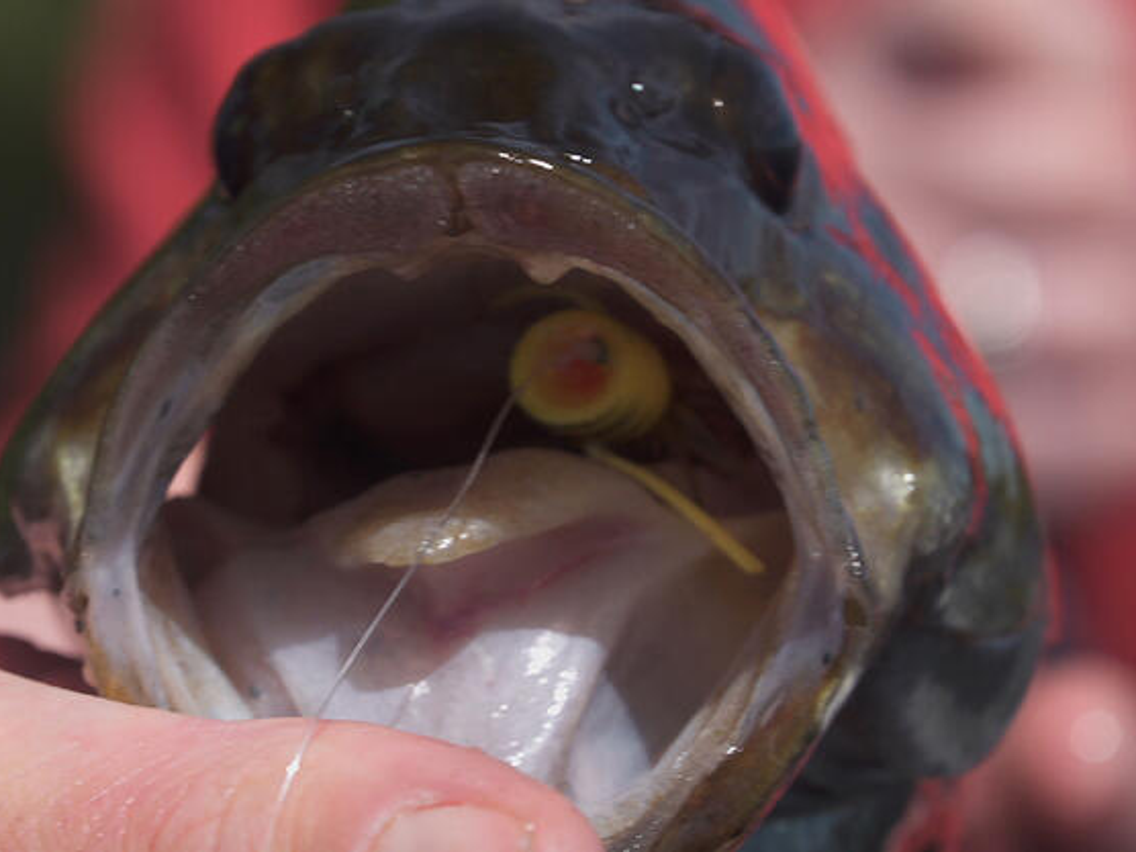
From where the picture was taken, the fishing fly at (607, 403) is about 30.0 cm away.
